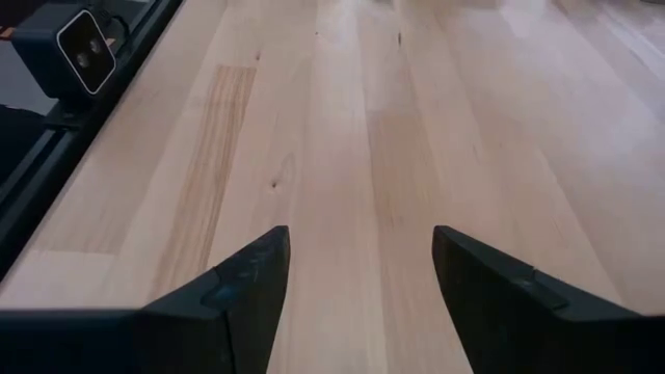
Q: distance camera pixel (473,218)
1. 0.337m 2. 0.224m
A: 2
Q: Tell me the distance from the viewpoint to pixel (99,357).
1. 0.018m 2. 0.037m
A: 2
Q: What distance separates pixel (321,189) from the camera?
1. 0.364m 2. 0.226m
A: 2
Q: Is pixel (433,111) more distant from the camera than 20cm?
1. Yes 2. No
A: 1
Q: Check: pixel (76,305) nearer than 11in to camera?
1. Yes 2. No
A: 1
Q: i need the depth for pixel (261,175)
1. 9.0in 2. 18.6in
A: 1
